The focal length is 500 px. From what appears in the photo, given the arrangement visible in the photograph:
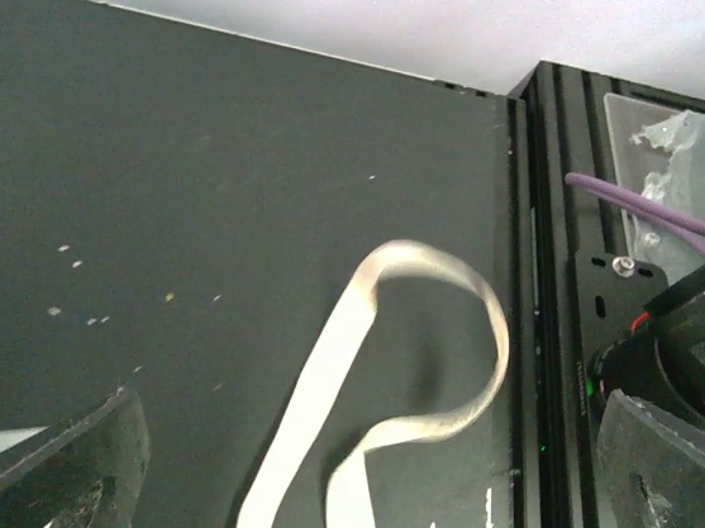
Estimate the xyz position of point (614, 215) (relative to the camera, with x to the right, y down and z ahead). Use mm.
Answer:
(199, -36, 366)

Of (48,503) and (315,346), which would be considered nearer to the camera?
(48,503)

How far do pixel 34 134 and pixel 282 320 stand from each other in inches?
8.21

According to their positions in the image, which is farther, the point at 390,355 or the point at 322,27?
the point at 322,27

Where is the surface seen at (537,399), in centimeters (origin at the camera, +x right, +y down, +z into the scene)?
(11.1, 8.1, 29.4)

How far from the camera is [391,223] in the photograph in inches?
13.15

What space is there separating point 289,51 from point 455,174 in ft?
0.562

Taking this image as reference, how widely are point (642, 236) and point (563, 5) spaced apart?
20.6cm

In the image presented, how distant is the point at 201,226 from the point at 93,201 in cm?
6.8

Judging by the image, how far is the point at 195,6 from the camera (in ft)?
1.491

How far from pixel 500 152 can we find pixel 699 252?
0.546 feet

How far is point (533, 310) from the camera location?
32.6cm

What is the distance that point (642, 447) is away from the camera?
0.259 ft

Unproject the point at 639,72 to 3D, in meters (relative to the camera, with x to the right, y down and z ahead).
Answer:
(0.269, -0.179, 0.446)

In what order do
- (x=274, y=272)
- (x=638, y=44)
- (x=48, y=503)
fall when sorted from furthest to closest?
(x=638, y=44)
(x=274, y=272)
(x=48, y=503)

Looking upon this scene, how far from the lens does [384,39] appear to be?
17.87 inches

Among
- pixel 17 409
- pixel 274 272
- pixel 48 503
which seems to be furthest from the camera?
pixel 274 272

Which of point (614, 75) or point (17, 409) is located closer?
point (17, 409)

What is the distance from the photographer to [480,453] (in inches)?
10.51

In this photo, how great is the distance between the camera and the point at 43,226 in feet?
0.971

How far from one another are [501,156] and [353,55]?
0.184 m

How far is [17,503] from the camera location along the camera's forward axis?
65 millimetres

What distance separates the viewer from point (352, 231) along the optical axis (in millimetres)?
326
